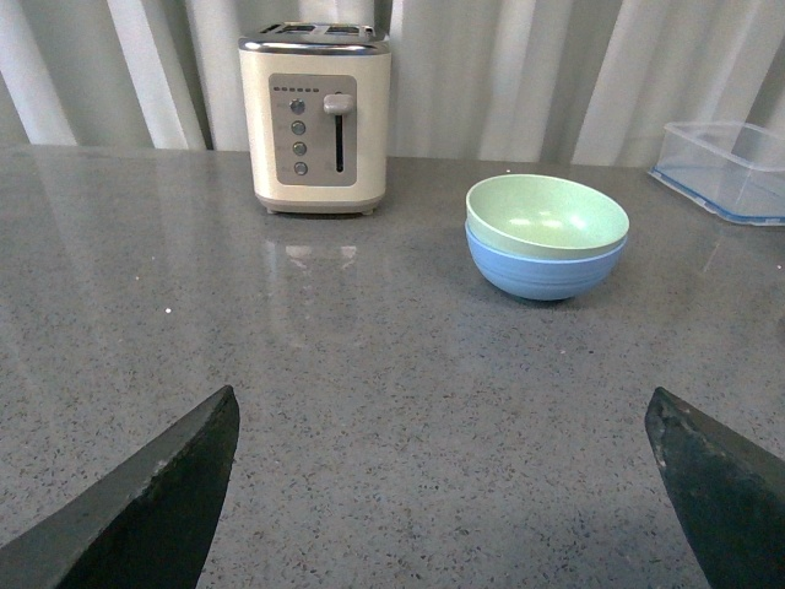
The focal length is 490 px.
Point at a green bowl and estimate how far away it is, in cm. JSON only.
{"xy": [546, 212], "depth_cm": 48.8}
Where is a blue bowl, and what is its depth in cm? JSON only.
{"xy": [540, 276], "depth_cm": 38.9}
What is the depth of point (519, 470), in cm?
28.1
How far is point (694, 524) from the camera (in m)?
0.087
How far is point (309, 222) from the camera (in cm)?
55.0
